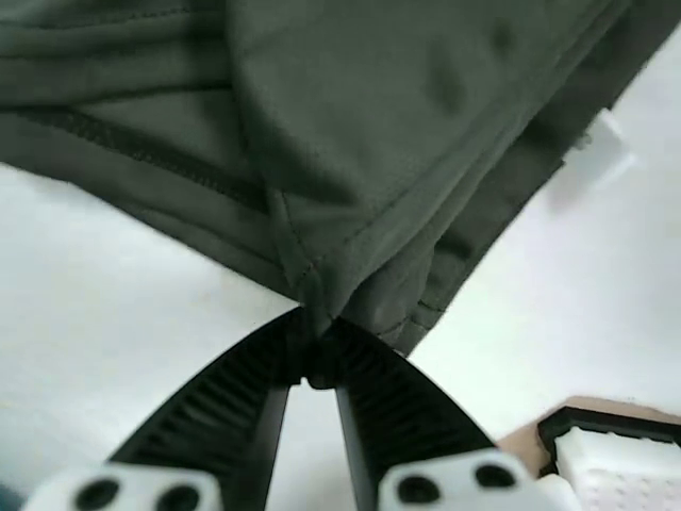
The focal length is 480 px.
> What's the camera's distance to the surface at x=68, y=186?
~13.9 cm
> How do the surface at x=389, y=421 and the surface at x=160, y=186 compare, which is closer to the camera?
The surface at x=389, y=421
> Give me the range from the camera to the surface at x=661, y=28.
~11.9 cm
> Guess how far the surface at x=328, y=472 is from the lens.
~19.4 cm
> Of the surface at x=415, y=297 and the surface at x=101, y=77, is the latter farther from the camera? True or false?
False
